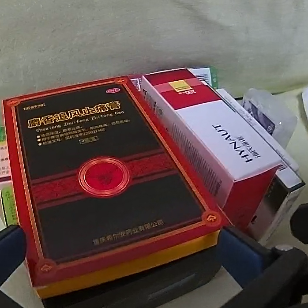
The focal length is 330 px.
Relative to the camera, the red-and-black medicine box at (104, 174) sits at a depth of 201 millimeters.
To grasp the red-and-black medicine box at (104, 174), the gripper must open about 107 millimeters.
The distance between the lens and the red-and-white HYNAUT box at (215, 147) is 210 millimeters.
